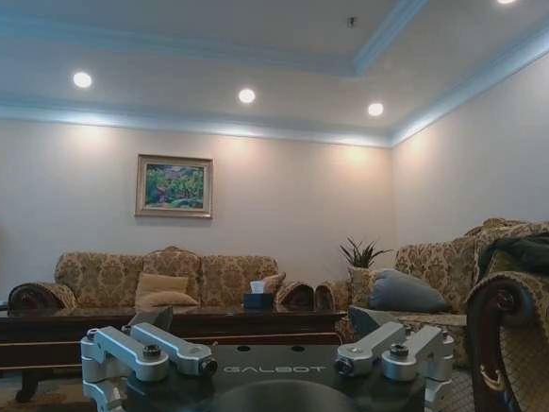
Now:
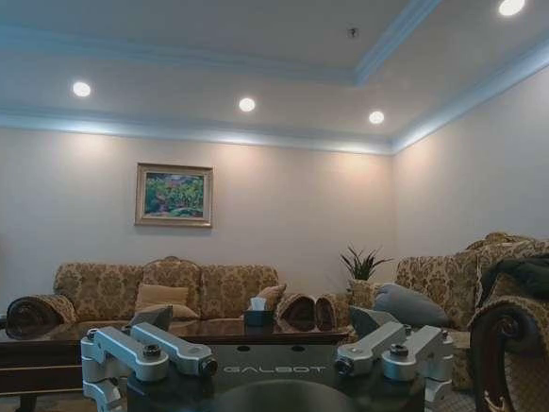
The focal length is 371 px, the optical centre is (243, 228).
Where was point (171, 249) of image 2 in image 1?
[171, 240]
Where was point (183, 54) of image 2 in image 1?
[183, 44]
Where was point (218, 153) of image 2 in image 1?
[218, 145]
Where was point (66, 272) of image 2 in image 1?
[67, 261]
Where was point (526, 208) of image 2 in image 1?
[524, 196]
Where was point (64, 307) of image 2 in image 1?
[65, 295]
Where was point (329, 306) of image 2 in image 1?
[328, 293]
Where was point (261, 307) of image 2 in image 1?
[261, 290]
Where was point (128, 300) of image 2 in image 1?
[129, 290]
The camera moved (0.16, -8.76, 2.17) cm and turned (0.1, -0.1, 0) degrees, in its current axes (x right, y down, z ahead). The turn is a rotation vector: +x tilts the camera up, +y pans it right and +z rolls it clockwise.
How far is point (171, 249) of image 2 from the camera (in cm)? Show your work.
In image 1: (171, 240)
Lens distortion: small
Corrected for the turn = (171, 240) rotated by (-0.1, 0.1, 0) degrees = (172, 241)
Parallax in y = 241 - 249 = -8 px, too small to triangulate
Depth by eye: about 378.3 cm
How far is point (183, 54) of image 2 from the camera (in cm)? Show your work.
In image 1: (183, 44)
Lens distortion: small
Corrected for the turn = (183, 44) rotated by (-0.1, 0.1, 0) degrees = (184, 45)
Parallax in y = 45 - 54 = -9 px, too small to triangulate
Depth by eye: about 301.4 cm
